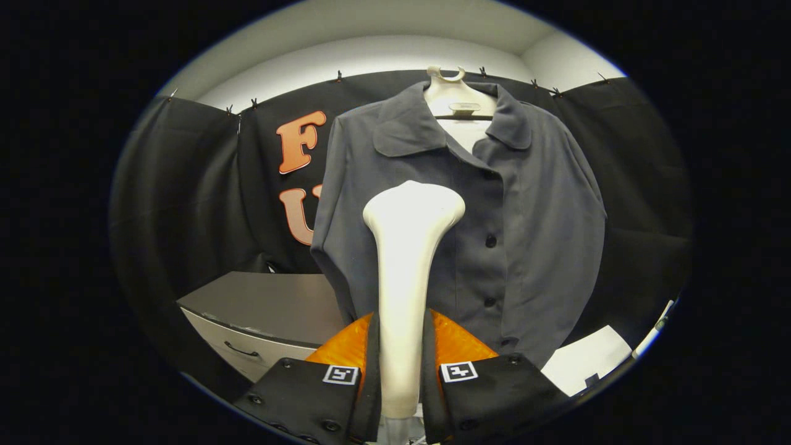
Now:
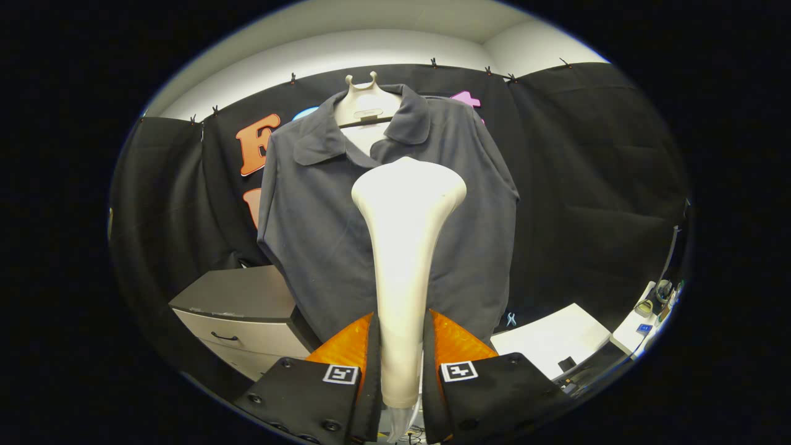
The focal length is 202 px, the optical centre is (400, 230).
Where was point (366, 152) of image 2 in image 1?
[468, 149]
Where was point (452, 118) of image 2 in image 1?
[546, 127]
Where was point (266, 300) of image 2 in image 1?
[304, 319]
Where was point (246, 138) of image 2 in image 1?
[287, 134]
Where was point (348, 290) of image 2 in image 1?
hidden
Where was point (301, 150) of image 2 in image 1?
[383, 137]
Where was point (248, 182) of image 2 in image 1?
[286, 181]
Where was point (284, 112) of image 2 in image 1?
[330, 110]
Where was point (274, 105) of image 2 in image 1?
[319, 102]
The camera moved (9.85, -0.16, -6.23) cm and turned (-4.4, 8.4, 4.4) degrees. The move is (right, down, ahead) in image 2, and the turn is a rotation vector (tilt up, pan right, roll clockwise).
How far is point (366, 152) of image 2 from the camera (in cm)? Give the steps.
Same point in image 1: (468, 149)
Lens distortion: too large to triangulate
Estimated depth ≈ 29.5 cm
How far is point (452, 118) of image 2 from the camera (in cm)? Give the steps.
Same point in image 1: (546, 127)
Lens distortion: too large to triangulate
Estimated depth ≈ 30.3 cm
